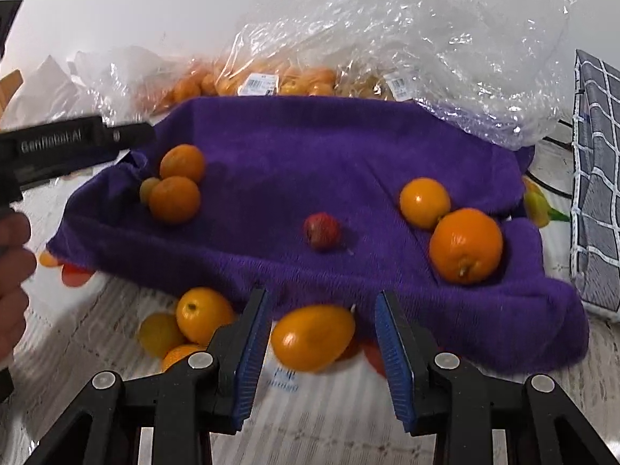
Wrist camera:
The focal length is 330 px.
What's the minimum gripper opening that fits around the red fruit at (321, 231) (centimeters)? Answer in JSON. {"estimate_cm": 2.2}
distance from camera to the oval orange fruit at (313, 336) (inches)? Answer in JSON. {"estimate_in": 5.6}
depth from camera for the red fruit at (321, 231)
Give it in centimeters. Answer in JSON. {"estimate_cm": 19.8}
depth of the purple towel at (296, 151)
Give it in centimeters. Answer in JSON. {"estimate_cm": 30.0}
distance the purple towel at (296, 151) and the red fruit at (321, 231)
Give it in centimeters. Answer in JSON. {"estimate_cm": 12.5}
